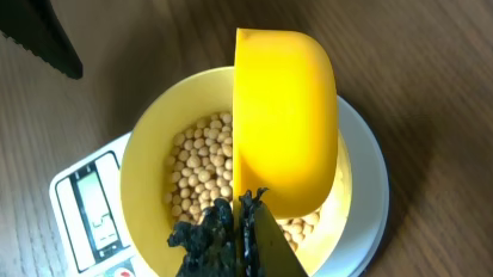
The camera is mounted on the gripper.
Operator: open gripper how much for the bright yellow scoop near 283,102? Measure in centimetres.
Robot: 3.2
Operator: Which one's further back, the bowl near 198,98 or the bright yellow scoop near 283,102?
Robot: bowl
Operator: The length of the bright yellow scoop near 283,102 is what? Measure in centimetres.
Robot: 6.0
